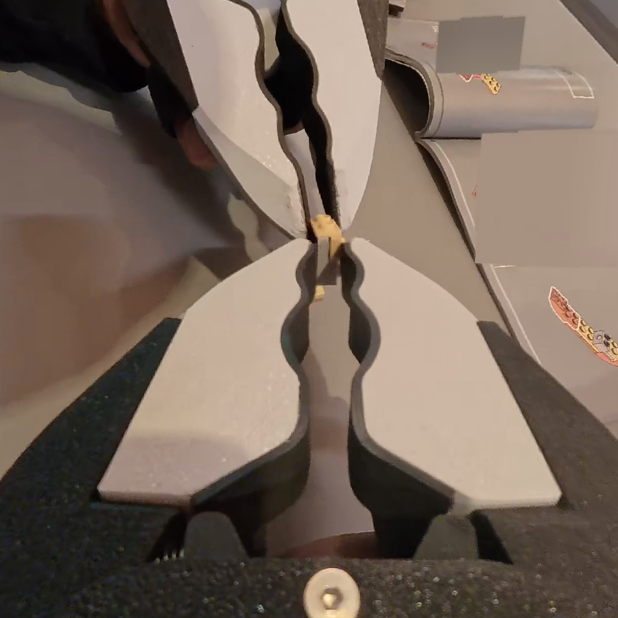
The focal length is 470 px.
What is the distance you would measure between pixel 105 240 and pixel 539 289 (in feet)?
0.715

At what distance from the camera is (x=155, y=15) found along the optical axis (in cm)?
14.8

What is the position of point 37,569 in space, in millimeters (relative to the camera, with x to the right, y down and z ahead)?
(-32, 30, 59)

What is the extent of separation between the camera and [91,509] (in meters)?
0.065

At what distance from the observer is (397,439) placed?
0.237 ft

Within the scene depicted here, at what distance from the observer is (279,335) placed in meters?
0.092

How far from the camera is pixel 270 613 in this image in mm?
51

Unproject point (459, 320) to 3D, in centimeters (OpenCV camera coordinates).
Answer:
(3.2, 0.2, 9.5)

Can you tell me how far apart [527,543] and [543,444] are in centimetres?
1.7

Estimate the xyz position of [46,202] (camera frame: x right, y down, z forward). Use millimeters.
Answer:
(-121, -51, 221)

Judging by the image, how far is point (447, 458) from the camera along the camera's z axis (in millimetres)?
70

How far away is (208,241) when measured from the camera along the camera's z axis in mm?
225

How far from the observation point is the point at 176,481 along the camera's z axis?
0.068 meters

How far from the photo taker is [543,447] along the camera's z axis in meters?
0.071
